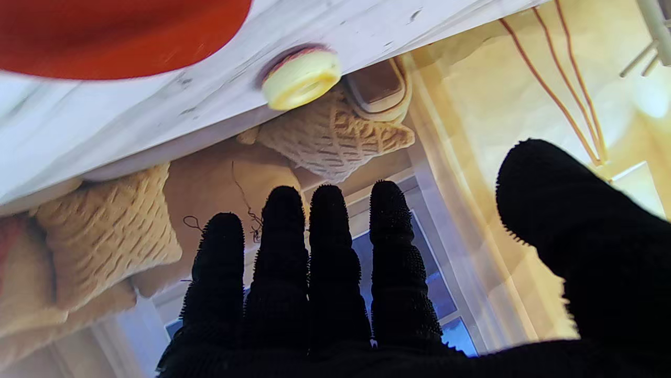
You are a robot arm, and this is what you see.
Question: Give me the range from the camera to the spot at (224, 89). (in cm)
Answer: ~32 cm

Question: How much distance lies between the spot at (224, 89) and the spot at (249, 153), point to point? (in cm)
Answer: ~22 cm

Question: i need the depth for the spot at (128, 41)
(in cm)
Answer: ~19 cm

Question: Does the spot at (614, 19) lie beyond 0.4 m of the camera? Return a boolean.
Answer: true

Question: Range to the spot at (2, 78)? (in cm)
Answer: ~17 cm

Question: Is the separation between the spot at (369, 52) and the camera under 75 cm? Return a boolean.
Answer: true

